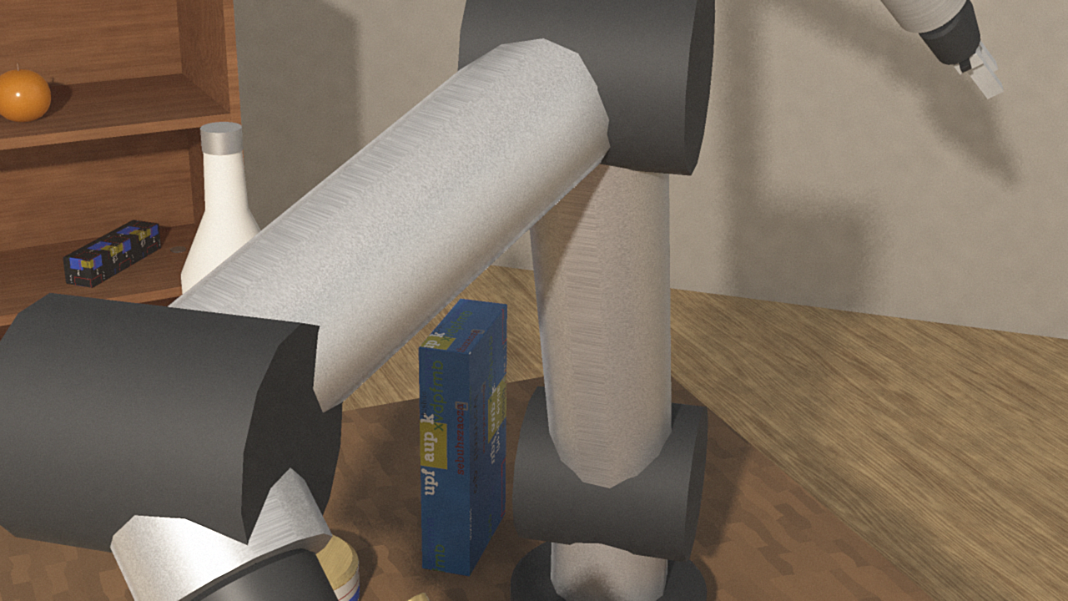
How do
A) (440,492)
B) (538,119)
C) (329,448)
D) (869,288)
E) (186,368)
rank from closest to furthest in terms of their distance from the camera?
(186,368) < (329,448) < (538,119) < (440,492) < (869,288)

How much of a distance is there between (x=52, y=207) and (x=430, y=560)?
4.424ft

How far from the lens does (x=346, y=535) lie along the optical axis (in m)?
1.091

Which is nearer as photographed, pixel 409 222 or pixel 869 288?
pixel 409 222

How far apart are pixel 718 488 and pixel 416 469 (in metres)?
0.252

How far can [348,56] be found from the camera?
3438 millimetres

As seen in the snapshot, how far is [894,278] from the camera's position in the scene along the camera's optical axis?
3.233 m

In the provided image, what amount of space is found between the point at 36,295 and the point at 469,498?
1193 mm

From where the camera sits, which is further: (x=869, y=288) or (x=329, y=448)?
(x=869, y=288)

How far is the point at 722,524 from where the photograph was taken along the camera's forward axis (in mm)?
1114

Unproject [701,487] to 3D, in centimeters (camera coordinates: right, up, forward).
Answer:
(11.5, -12.8, 97.0)

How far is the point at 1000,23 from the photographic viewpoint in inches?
116.63

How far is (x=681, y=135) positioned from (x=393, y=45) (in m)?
2.795

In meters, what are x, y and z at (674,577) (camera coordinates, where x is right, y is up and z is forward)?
(0.098, -0.192, 0.983)

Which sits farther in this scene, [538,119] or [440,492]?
[440,492]

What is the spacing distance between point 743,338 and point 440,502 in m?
2.184

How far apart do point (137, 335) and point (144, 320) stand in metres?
0.011

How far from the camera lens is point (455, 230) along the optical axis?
625 millimetres

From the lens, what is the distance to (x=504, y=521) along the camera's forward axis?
1.113 m

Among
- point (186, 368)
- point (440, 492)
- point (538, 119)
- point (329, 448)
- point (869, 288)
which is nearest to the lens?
point (186, 368)

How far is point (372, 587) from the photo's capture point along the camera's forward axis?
40.44 inches

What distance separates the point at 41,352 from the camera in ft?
1.808

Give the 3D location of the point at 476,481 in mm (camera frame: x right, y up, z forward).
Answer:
(-42, -131, 1029)
